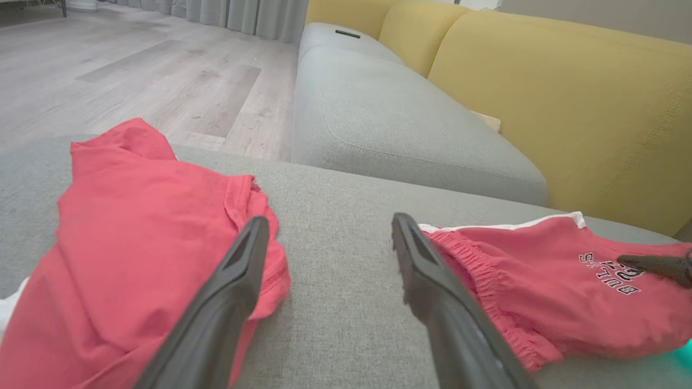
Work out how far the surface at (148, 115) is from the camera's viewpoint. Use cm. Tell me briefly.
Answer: About 118.2 cm.
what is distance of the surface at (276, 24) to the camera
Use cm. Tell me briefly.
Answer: About 333.4 cm.
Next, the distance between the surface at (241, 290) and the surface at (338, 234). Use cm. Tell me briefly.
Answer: Close to 21.0 cm.
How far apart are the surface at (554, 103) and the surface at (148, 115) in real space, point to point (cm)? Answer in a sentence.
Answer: The distance is about 136.3 cm.
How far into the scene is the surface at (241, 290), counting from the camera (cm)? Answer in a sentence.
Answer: It's roughly 7.6 cm from the lens.
